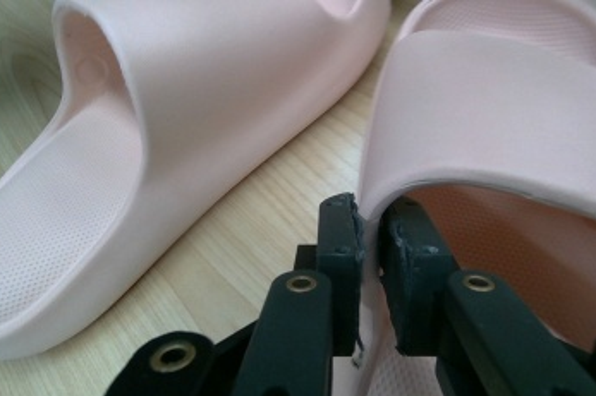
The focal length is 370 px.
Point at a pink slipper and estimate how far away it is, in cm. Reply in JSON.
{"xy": [200, 79], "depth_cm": 13.6}
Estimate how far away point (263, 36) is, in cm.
14.4
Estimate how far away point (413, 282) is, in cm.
7.3
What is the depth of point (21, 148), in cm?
23.0
